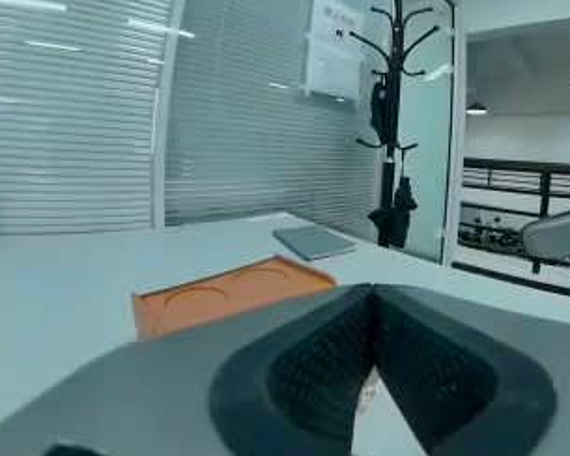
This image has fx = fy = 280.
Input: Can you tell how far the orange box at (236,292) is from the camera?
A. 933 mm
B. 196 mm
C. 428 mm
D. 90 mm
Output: C
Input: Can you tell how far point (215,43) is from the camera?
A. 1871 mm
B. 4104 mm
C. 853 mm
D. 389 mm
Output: C
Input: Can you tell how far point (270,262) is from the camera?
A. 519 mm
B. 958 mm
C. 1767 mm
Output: A
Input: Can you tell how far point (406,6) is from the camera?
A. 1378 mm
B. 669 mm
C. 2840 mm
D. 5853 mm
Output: A
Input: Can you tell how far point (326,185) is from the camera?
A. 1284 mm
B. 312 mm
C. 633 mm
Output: A
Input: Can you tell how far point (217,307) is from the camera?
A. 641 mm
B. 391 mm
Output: B
